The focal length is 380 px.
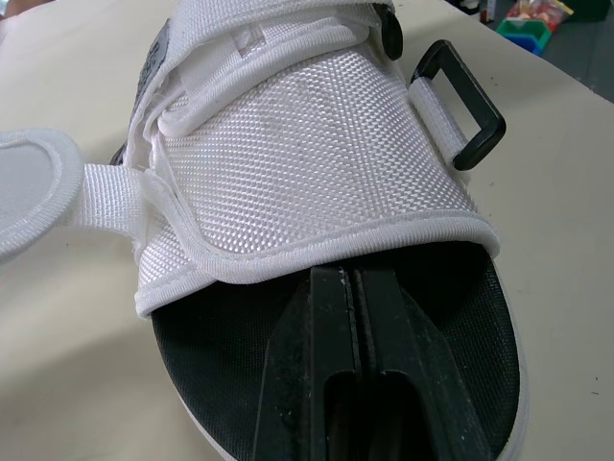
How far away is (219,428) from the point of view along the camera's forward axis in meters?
0.094

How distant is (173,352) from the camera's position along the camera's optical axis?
0.352 feet

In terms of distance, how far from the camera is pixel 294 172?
95 mm

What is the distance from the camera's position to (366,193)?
0.087 m

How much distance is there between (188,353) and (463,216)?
82 millimetres

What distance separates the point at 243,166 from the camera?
10.1cm

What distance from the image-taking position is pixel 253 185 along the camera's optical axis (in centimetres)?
9.8

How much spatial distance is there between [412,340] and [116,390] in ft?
0.353

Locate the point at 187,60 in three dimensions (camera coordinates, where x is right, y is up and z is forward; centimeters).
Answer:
(-3.5, 4.9, 10.8)

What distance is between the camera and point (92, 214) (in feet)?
0.390

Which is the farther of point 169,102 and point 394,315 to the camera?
point 169,102

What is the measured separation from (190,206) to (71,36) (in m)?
0.382

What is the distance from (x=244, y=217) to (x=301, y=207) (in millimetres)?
16

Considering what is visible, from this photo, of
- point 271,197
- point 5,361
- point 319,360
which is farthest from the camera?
point 5,361

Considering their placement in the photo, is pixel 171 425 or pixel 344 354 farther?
pixel 171 425

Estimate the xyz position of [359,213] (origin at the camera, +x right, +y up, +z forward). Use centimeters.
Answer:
(1.1, 0.4, 8.4)

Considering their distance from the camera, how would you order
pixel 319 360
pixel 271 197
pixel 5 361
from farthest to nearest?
pixel 5 361 → pixel 271 197 → pixel 319 360

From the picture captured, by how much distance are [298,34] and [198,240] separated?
0.063 metres

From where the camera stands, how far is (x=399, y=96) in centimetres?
11.0

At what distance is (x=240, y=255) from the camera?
9.1cm

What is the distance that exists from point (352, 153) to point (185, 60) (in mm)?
57

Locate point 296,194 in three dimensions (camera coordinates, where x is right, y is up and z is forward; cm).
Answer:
(-0.3, 0.9, 9.2)
